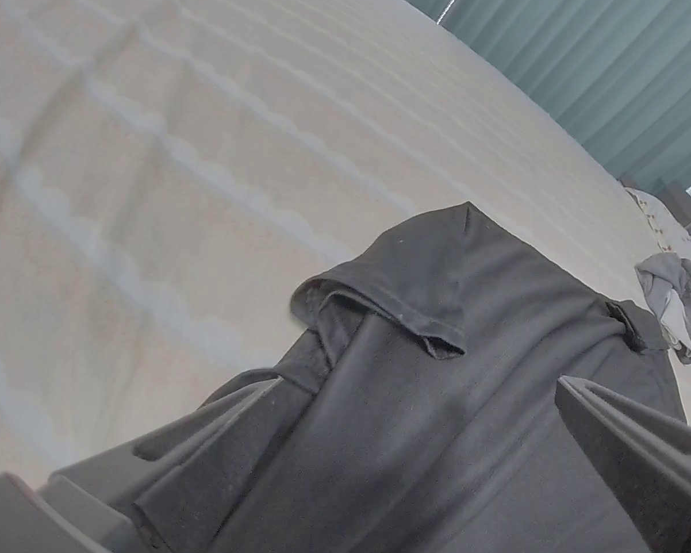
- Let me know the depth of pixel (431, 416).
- 141 mm.
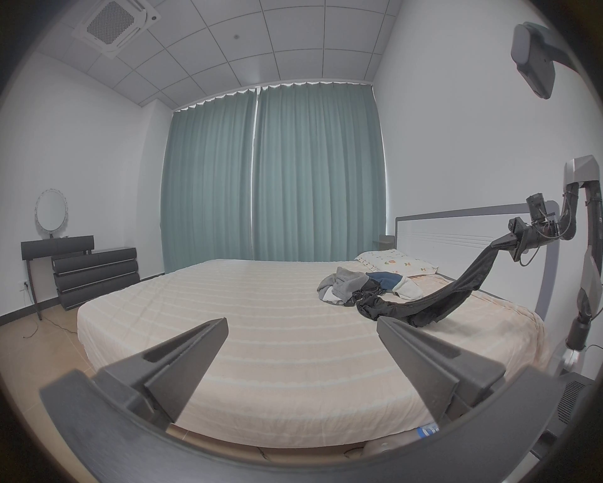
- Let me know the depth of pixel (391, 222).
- 1727 mm.
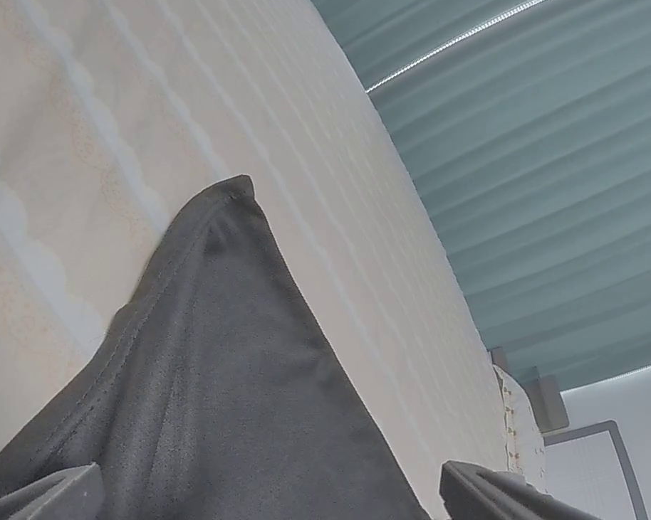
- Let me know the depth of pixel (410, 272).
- 655 mm.
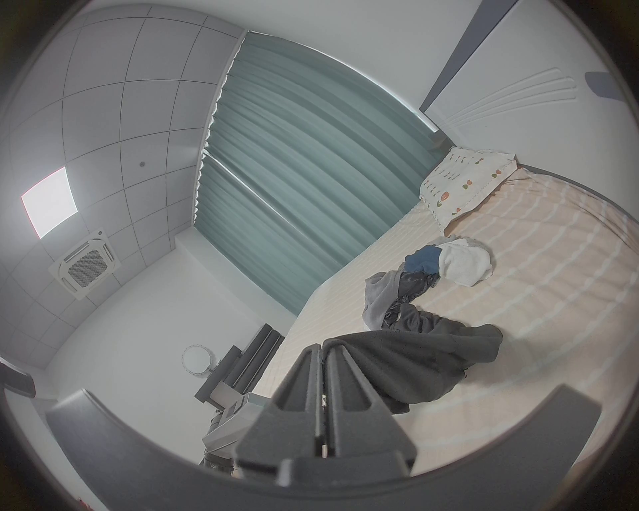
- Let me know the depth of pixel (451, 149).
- 857 mm.
